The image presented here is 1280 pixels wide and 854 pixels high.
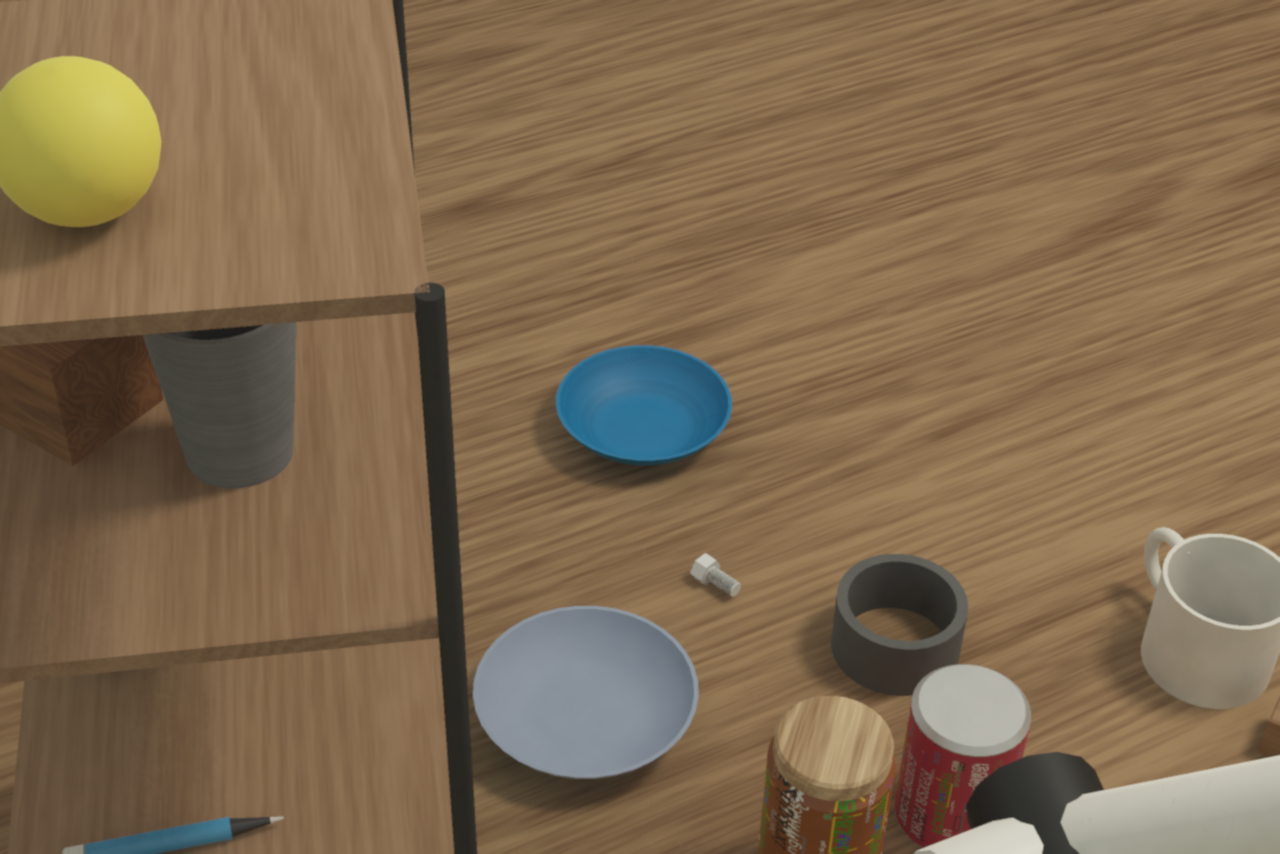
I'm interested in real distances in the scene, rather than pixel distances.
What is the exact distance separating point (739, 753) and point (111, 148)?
0.714m

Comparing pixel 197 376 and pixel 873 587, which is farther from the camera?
pixel 873 587

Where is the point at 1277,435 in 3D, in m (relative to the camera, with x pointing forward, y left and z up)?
(1.587, -0.511, -0.007)

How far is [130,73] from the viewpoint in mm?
885

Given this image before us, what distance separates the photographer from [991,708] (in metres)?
1.224

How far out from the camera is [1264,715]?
1.368 metres

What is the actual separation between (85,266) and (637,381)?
2.810 feet

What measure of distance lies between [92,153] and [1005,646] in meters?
0.848

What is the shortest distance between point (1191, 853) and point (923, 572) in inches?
22.79

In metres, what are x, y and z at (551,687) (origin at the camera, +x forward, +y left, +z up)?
(1.369, 0.061, -0.180)

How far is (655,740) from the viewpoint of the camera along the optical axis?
1.326m

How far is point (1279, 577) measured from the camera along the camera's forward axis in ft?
4.493

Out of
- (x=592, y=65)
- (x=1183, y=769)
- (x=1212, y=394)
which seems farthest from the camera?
(x=592, y=65)

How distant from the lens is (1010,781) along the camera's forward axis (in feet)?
2.970

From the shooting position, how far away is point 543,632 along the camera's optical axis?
1.384 metres

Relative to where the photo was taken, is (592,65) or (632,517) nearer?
(632,517)

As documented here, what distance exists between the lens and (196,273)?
776 mm
